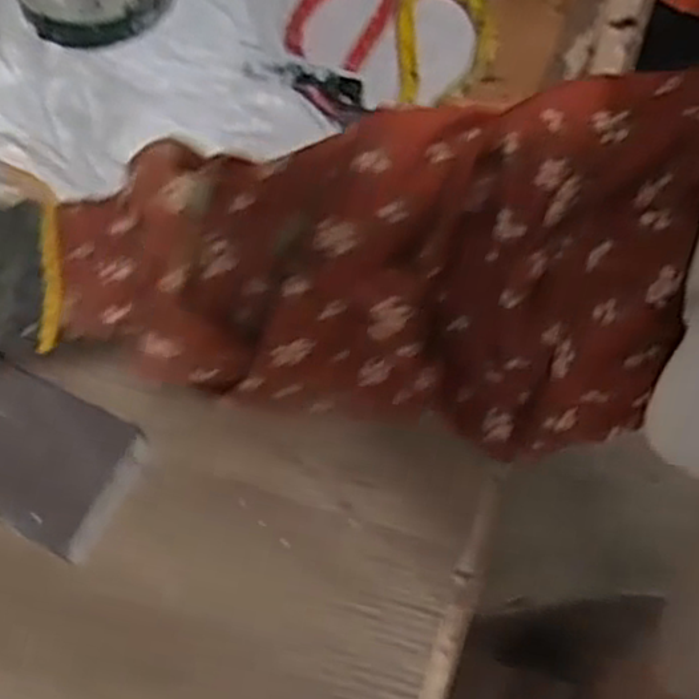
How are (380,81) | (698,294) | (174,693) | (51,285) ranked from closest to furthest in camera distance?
1. (698,294)
2. (51,285)
3. (174,693)
4. (380,81)

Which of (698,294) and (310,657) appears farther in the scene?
(310,657)

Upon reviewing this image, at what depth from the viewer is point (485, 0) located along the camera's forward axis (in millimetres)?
564

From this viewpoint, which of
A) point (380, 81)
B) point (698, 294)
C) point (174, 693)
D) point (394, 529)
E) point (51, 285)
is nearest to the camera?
point (698, 294)

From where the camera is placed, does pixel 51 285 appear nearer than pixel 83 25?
Yes

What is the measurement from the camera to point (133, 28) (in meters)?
0.56

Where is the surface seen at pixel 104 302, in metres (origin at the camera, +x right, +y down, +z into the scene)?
(-0.084, -0.016, 0.310)

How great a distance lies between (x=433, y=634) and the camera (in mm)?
413

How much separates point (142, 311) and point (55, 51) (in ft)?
1.05

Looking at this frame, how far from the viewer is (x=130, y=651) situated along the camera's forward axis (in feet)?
1.31

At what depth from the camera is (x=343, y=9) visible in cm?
58.7

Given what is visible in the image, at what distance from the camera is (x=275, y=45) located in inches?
21.83

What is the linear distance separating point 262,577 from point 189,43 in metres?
0.33

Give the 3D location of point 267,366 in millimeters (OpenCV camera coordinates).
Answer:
(-30, 6, 332)

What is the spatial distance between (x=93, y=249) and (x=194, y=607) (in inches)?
7.38

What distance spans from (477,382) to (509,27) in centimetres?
28.8

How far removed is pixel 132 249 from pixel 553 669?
37.3cm

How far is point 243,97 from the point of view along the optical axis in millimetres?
544

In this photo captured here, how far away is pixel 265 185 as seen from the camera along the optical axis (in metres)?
0.33

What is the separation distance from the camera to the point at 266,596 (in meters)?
0.41

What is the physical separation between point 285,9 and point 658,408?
38.6cm

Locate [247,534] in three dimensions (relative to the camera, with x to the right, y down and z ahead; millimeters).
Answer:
(-49, 89, 428)

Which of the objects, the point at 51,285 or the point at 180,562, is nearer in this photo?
the point at 51,285
